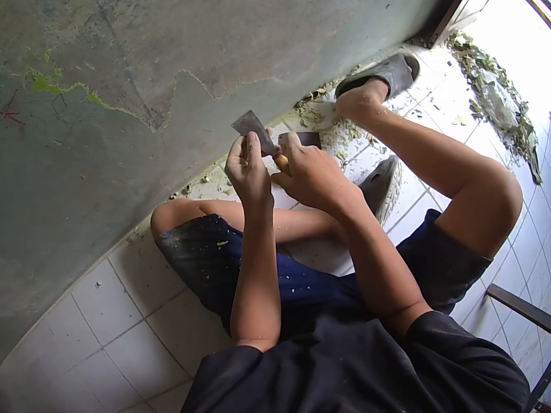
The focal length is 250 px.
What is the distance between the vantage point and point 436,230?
374 millimetres

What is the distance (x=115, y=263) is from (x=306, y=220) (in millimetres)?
541

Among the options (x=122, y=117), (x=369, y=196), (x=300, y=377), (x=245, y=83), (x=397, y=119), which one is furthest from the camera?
(x=369, y=196)

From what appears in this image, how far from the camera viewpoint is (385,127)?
0.509 meters

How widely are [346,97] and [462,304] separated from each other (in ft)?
2.233

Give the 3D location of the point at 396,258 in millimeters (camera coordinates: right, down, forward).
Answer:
(181, 78, 342)

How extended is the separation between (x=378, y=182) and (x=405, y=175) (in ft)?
0.511

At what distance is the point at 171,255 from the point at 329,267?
0.373 metres

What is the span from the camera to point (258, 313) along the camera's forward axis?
0.396m

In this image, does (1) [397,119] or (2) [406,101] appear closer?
(1) [397,119]

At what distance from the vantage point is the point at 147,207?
58.1 cm

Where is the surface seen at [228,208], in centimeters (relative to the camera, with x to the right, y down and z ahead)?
(-10.1, 0.4, 53.6)

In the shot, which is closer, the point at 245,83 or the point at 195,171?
the point at 245,83

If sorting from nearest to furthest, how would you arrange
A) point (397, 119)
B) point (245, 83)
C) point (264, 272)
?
1. point (264, 272)
2. point (245, 83)
3. point (397, 119)

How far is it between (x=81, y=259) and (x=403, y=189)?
91.8 centimetres

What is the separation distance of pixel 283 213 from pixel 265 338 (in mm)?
308

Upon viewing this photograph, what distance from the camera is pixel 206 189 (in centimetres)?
64.1

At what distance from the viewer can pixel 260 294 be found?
39.8 centimetres

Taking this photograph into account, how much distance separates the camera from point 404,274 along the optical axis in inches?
13.41

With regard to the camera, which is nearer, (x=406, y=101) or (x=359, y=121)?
(x=359, y=121)

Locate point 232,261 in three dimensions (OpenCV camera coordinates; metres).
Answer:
(-0.083, 0.107, 0.483)

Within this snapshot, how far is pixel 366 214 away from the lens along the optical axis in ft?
1.061

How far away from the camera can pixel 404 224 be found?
0.641m
